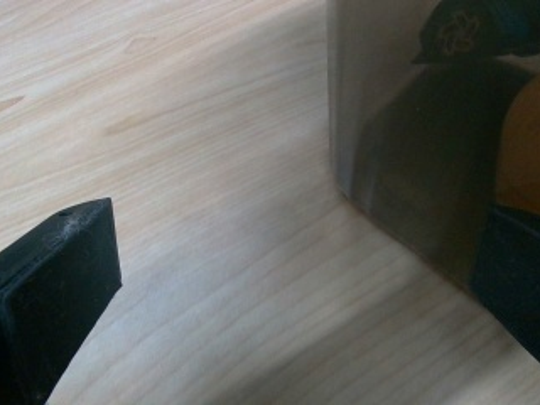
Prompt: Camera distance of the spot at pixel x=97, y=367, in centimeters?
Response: It's 13.5 centimeters away.

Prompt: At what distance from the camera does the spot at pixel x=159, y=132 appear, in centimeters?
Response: Depth: 18.7 centimeters.

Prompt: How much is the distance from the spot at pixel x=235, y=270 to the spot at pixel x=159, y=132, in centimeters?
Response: Just about 8.5 centimeters.

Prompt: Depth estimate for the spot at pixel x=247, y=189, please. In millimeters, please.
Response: About 168 millimeters from the camera.

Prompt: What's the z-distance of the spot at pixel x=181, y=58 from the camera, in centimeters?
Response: It's roughly 21.4 centimeters from the lens.

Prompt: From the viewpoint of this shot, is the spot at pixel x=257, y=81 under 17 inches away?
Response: Yes.

